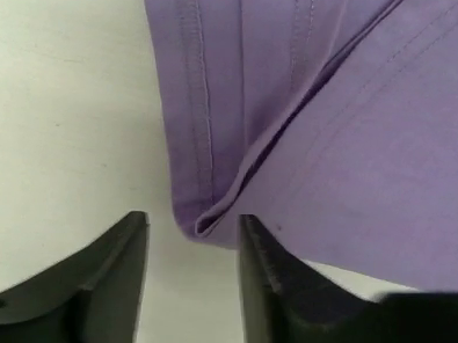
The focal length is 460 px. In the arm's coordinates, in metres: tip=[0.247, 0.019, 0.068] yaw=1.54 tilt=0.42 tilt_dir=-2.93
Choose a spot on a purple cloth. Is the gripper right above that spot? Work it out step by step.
Purple cloth: at (371, 51)
Going straight down, the gripper lands at: (210, 147)
Offset right in the image ≈ 0.063 m
Offset up in the image ≈ 0.045 m
Image right, in the arm's axes = (cos(yaw), sin(yaw)) = (cos(1.54), sin(1.54)) = (0.031, 1.000)
Image up, in the arm's axes = (-sin(yaw), cos(yaw)) = (-1.000, 0.031)
Move = offset right × image right + offset up × image up = 0.063 × (0.031, 1.000) + 0.045 × (-1.000, 0.031) = (-0.043, 0.064) m
New position = tip + move = (0.247, 0.019) + (-0.043, 0.064) = (0.204, 0.083) m
Distance to move = √((-0.043)² + 0.064²) = 0.077 m
Lined up (within 0.02 m)? 0.077 ≥ 0.02, so no
